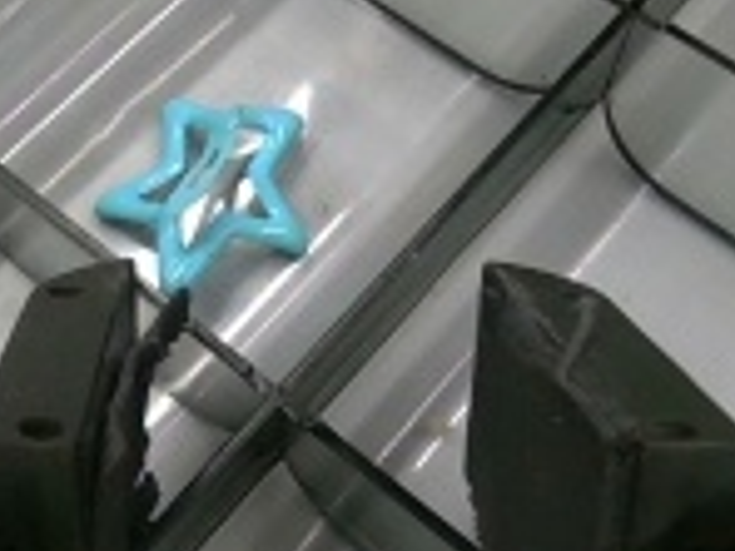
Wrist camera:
Operator: Measure how much further back the star clip at (x=211, y=191) is relative to the spot at pixel (x=67, y=434).
A: 0.069 m
B: 0.128 m
C: 0.037 m
D: 0.238 m
Robot: A: 0.069 m
Operator: Measure how much further back the spot at pixel (x=374, y=81) is relative to the spot at pixel (x=543, y=359).
A: 0.071 m
B: 0.142 m
C: 0.285 m
Robot: A: 0.071 m
Operator: Measure how much further back the spot at pixel (x=687, y=106) is relative to the spot at pixel (x=573, y=533).
A: 0.038 m
B: 0.016 m
C: 0.024 m
D: 0.059 m
Robot: D: 0.059 m
Operator: Q: distance between the spot at pixel (x=67, y=434) and the spot at pixel (x=374, y=81)?
A: 0.042 m
B: 0.091 m
Robot: B: 0.091 m
Operator: Depth of the spot at pixel (x=240, y=295) from the viewer?
A: 0.227 m
B: 0.130 m
Robot: B: 0.130 m
Operator: How long would a straight line from the star clip at (x=211, y=191) to the spot at pixel (x=687, y=106) be?
A: 0.106 m
B: 0.385 m
C: 0.202 m
D: 0.056 m
Robot: D: 0.056 m
